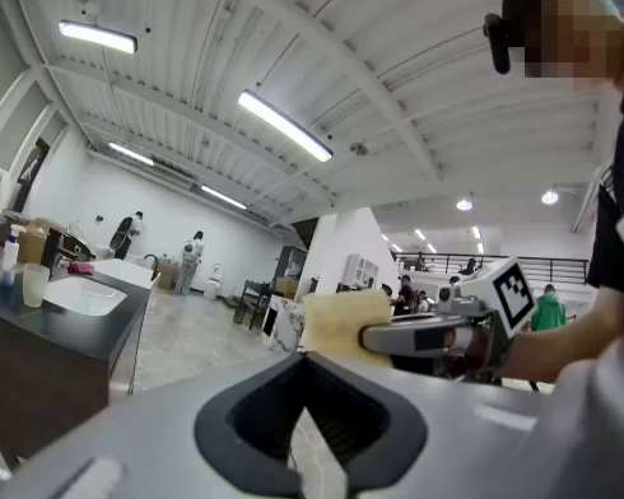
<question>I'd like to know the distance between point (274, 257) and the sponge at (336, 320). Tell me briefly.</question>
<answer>The 3D distance between point (274, 257) and the sponge at (336, 320) comes to 19.0 ft.</answer>
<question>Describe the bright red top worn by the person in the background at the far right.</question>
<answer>The top that person is wearing is green, not red.</answer>
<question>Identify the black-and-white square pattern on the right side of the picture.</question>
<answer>A fiducial marker</answer>
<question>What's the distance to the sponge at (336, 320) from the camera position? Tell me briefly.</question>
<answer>The sponge at (336, 320) sits 0.6 ft from the camera.</answer>
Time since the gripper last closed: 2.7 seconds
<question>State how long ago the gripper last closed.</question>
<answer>2.7 seconds</answer>
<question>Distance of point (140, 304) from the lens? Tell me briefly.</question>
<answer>The distance from the camera to point (140, 304) is 2.0 ft.</answer>
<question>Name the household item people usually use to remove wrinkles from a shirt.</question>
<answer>A clothes iron</answer>
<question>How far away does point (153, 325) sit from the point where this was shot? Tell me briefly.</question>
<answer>Seen from the camera, point (153, 325) lies at a depth of 6.1 ft.</answer>
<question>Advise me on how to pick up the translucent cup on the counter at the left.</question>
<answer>Grip it gently around the sides and keep it upright so it doesn't get crushed or spill.</answer>
